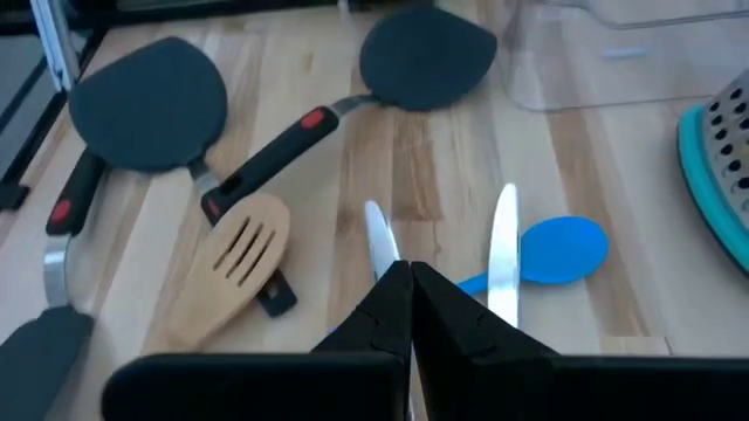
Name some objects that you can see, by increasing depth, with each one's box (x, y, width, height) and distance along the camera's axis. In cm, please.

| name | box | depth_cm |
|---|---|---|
| teal grater | [679, 71, 70, 201] | 25.1 |
| silver butter knife | [488, 184, 32, 143] | 25.1 |
| blue plastic spoon | [459, 216, 150, 79] | 25.2 |
| black spatula | [0, 151, 104, 270] | 25.8 |
| wooden slotted spatula | [164, 193, 126, 158] | 26.8 |
| silver butter knife | [364, 201, 51, 220] | 27.1 |
| black spatula | [70, 37, 226, 280] | 34.0 |
| black spatula | [201, 7, 296, 206] | 35.2 |
| clear plastic container | [495, 0, 254, 110] | 35.4 |

